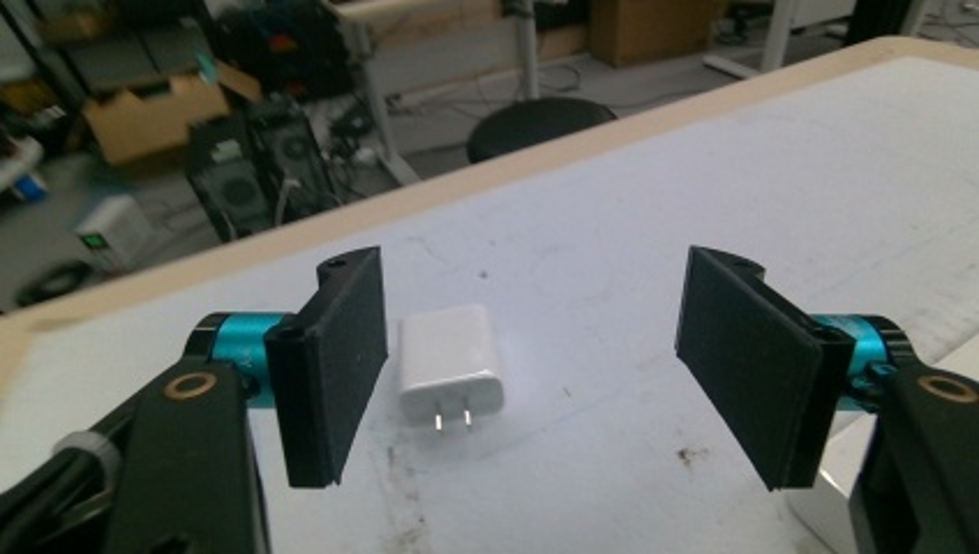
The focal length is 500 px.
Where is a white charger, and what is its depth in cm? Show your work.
Location: (451, 358)
Opposite edges: (438, 312), (456, 417)
Size in the image = sqrt((456 - 438)^2 + (417 - 312)^2) = 107 px
True size: about 5.2 cm
Distance from the camera = focal length * true size / size in the image = 500 * 5.2 / 107 = 24.3 cm
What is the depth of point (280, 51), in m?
2.368
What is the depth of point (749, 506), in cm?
19.2
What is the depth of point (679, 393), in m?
0.234
